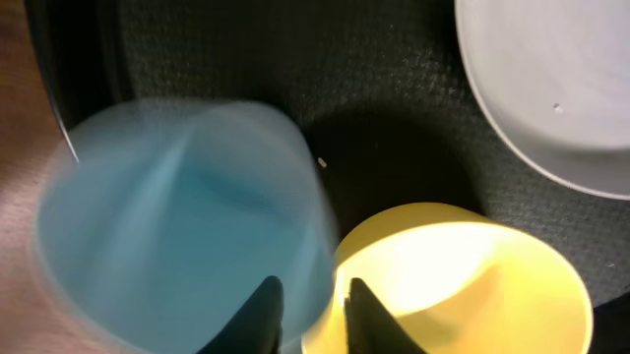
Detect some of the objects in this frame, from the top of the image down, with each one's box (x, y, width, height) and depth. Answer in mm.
- black tray: [27, 0, 603, 354]; 147 mm
- white plate: [457, 0, 173, 200]; 140 mm
- yellow cup: [302, 204, 291, 150]; 175 mm

